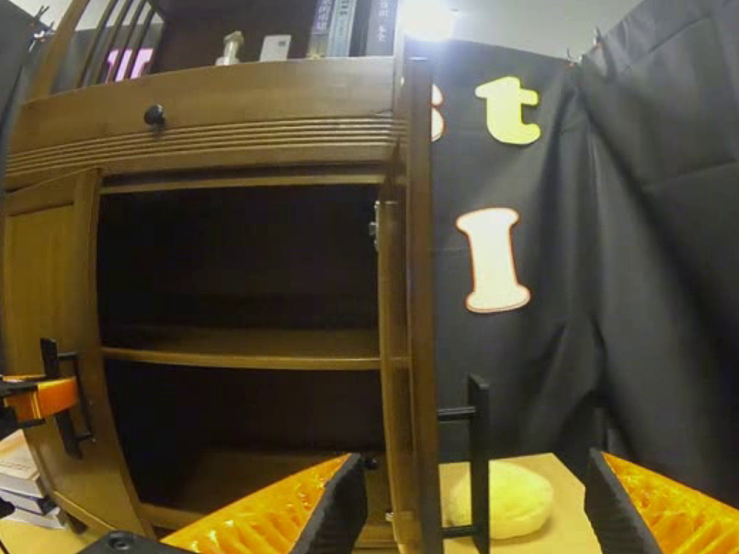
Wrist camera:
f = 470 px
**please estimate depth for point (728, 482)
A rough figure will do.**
Approximately 60 cm

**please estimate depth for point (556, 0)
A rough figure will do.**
Approximately 130 cm

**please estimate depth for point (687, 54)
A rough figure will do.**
Approximately 71 cm

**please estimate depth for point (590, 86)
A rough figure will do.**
Approximately 123 cm

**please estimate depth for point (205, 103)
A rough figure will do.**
Approximately 50 cm

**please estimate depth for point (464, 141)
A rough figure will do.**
Approximately 131 cm

